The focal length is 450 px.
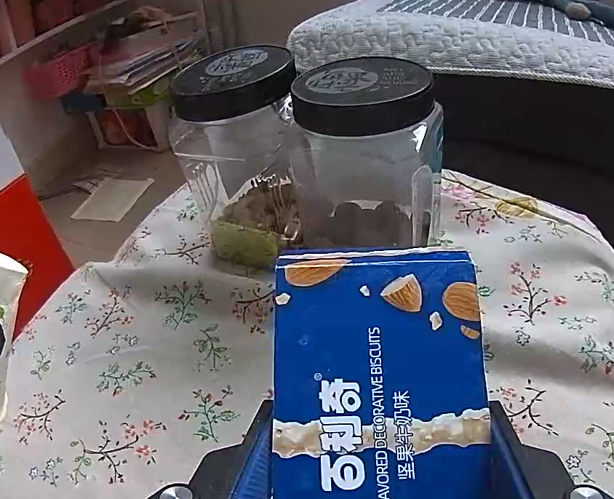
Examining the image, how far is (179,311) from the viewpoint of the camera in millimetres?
363

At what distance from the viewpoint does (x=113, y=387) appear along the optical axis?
0.314 metres

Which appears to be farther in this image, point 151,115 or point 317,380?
point 151,115

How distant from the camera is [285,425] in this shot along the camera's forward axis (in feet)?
0.336

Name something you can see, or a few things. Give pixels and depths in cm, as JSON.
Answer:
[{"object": "grey quilted bed", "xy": [501, 39], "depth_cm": 46.5}, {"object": "blue biscuit box", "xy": [380, 430], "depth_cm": 9.9}, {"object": "floral tablecloth", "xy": [130, 380], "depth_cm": 31.6}]

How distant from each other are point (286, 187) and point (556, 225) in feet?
0.756

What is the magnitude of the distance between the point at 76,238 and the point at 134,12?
1.987 ft

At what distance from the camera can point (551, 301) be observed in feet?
0.996

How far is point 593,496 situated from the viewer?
0.062 meters

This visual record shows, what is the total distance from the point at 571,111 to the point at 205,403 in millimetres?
481

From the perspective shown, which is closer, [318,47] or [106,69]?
[318,47]

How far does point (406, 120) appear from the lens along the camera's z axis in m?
0.253

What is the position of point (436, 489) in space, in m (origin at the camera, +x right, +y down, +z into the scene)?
(0.029, 0.056, 0.092)

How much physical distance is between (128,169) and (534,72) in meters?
1.056

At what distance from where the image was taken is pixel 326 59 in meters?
0.576

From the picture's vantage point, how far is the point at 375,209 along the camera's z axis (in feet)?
0.963

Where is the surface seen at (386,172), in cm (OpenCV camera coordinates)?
(4.8, -4.8, 27.1)

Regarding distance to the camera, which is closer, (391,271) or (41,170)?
(391,271)
